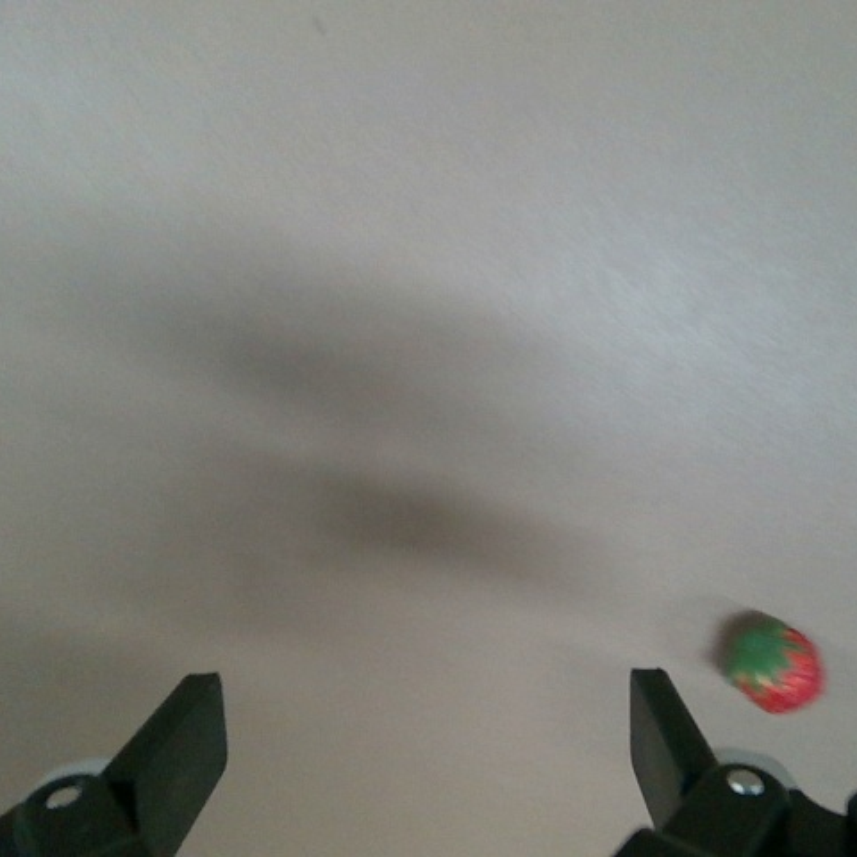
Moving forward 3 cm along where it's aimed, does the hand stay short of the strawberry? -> yes
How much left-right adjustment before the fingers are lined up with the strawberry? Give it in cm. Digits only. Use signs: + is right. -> 11.6
